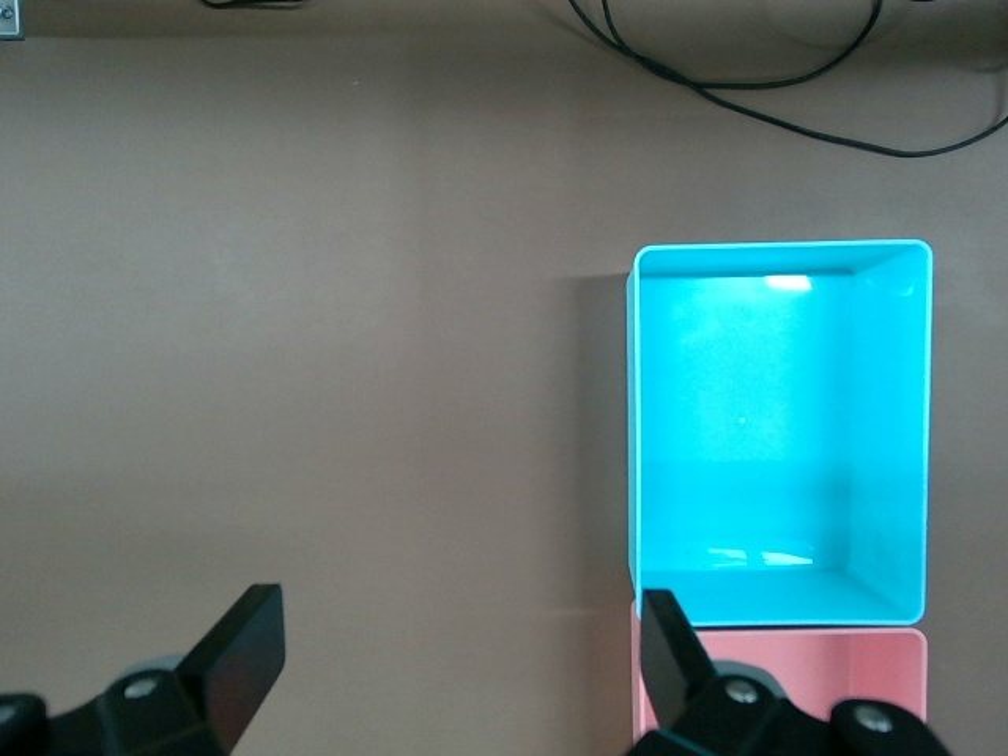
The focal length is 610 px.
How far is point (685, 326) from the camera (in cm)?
60.0
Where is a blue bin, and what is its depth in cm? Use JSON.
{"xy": [781, 355], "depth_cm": 59.8}
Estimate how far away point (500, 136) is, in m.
0.60
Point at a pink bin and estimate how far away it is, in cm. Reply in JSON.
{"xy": [824, 668], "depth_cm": 60.7}
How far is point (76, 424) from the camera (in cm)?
62.7
